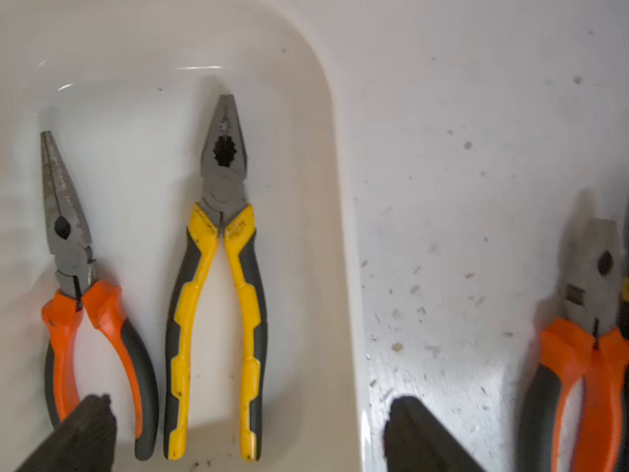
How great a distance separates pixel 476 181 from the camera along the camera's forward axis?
236mm

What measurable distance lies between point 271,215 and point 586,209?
18.1 centimetres

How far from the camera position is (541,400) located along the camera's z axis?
251mm

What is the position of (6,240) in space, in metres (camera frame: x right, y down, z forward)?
(-0.155, 0.003, 0.177)

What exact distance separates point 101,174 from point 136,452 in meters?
0.14

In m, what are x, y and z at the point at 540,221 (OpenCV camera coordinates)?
(0.125, -0.010, 0.248)

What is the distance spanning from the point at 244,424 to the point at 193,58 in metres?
0.18

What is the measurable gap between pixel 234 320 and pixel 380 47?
0.525 feet

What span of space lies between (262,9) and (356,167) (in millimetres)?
98

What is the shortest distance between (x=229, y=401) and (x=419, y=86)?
194mm

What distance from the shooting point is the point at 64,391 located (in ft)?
0.64

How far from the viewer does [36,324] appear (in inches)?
7.68

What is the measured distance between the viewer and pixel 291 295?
8.73 inches

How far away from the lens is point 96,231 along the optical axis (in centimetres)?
19.4

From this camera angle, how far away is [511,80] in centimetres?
23.1

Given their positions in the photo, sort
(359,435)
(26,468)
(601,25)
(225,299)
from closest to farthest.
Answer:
(26,468) < (359,435) < (225,299) < (601,25)

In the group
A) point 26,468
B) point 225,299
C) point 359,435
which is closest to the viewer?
point 26,468

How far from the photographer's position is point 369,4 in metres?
0.21

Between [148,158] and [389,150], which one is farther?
[389,150]

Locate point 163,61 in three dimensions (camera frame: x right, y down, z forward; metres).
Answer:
(-0.077, -0.084, 0.185)

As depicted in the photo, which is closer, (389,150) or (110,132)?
(110,132)

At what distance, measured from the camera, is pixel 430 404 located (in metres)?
0.25

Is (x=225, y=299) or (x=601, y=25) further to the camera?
(x=601, y=25)
